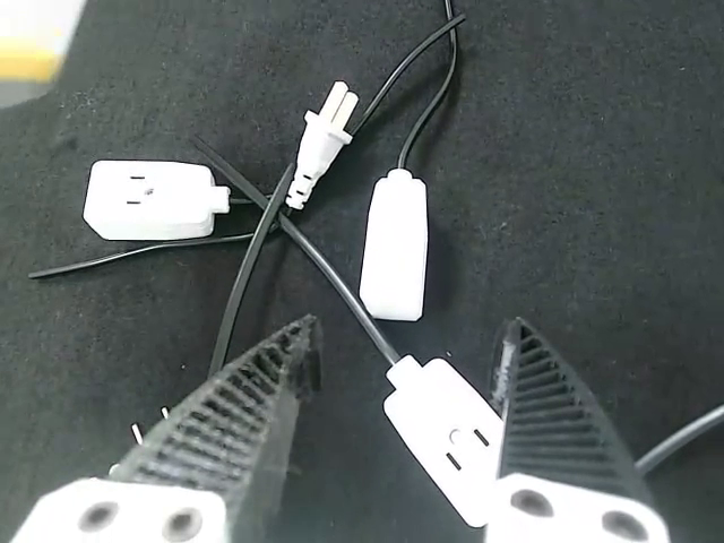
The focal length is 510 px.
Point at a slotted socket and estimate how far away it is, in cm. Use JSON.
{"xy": [154, 200], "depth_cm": 21.3}
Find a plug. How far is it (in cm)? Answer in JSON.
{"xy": [319, 143], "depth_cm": 21.2}
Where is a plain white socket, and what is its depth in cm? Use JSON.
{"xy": [397, 243], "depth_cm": 18.2}
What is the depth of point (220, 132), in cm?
24.0
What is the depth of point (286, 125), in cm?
23.4
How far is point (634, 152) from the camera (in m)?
0.200
